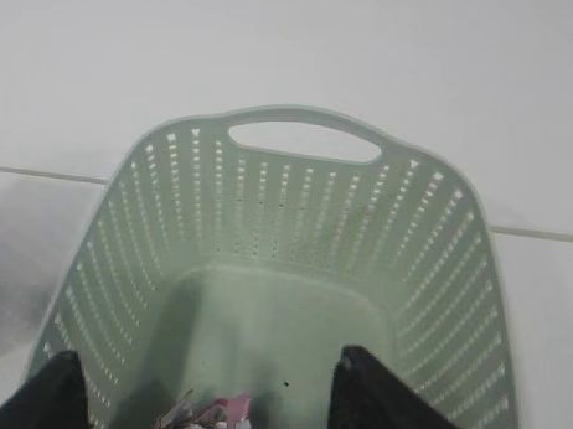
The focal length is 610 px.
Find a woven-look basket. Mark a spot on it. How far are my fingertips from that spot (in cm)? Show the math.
Where the fingertips would meet: pixel (206, 366), depth ≈ 12.1 cm
Woven-look basket: pixel (232, 262), depth ≈ 32.7 cm
Forward = object depth - fingertip depth = 32.7 - 12.1 = 20.6 cm
Right of the fingertips ≈ 1.2 cm
Down from the fingertips ≈ -1.3 cm
Straight-line distance = √(forward² + right² + down²) = √(20.6² + 1.2² + (-1.3)²) = 20.7 cm
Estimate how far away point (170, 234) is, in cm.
31.1
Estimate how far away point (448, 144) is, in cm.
38.7
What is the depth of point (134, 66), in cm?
43.7
